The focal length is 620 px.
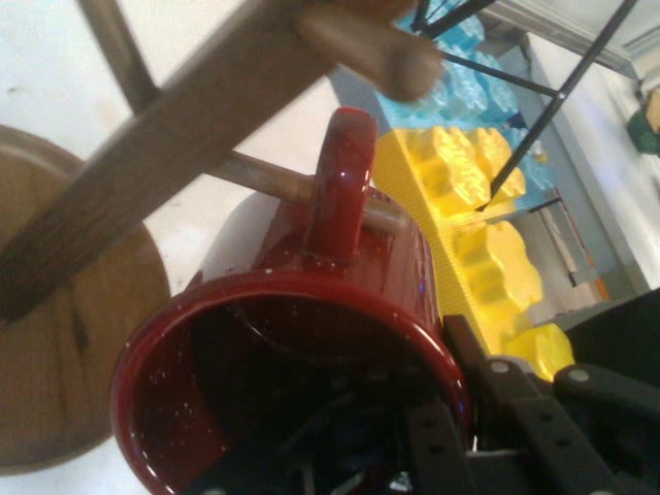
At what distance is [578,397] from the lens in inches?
5.32

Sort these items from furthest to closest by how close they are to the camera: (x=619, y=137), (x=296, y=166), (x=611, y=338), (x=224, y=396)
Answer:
(x=619, y=137)
(x=611, y=338)
(x=296, y=166)
(x=224, y=396)

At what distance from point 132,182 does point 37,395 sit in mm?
125

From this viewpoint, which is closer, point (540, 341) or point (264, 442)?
point (264, 442)

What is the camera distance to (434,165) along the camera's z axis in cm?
87.1

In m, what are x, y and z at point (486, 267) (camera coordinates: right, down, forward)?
(0.207, 0.028, 0.832)

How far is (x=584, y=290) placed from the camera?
2.839m

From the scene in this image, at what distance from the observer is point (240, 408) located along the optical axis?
19.2 centimetres

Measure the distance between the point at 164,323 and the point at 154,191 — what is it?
0.065 m

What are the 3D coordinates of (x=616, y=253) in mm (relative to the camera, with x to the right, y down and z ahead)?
(542, 12, 1195)

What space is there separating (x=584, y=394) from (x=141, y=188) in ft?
0.442

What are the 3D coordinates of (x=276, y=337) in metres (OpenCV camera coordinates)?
(-0.018, 0.030, 0.208)

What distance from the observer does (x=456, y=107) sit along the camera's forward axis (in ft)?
3.388

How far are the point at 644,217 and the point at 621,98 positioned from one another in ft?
1.814

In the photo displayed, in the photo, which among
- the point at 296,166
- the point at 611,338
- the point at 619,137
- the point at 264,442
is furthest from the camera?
the point at 619,137

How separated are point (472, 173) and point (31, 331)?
74.2 centimetres

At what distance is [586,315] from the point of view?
1179 millimetres

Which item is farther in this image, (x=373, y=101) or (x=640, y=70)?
(x=640, y=70)

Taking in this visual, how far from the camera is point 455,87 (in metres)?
1.036

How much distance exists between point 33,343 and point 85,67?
17.3cm

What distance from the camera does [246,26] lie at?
0.146 m

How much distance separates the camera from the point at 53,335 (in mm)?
276

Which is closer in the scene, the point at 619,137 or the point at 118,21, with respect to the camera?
the point at 118,21
